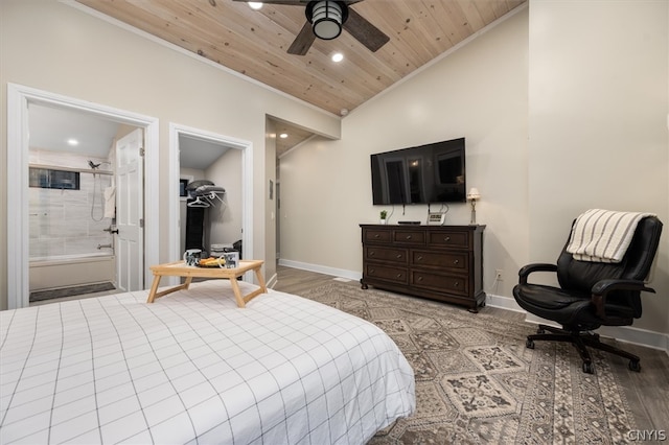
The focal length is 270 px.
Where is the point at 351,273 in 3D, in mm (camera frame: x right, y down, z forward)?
(314, 922, 4898)

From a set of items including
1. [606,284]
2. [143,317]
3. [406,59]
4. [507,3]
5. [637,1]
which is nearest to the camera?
[143,317]

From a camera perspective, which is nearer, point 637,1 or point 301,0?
point 301,0

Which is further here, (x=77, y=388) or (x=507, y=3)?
(x=507, y=3)

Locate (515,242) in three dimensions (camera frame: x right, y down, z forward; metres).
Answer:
(2.18, 0.25, 3.24)

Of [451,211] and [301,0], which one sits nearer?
[301,0]

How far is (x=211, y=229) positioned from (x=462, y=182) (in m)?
4.43

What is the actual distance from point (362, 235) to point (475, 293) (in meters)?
1.73

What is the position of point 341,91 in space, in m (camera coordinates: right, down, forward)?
(0.11, -2.06, 4.23)

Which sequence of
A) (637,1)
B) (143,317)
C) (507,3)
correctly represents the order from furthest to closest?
(507,3) → (637,1) → (143,317)

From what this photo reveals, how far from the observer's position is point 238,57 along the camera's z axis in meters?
3.13

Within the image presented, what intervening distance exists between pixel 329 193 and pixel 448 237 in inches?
102

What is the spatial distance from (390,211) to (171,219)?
3.03 m

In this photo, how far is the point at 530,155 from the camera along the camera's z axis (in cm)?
280

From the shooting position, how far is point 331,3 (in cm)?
196

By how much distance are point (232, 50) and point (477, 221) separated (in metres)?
3.61

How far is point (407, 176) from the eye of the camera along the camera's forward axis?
3975 mm

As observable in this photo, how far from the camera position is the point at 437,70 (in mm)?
3848

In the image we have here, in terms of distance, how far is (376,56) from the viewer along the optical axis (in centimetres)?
360

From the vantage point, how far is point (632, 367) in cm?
192

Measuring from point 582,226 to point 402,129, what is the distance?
263 centimetres

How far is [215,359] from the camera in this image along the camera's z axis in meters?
0.80

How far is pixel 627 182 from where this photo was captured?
234 cm
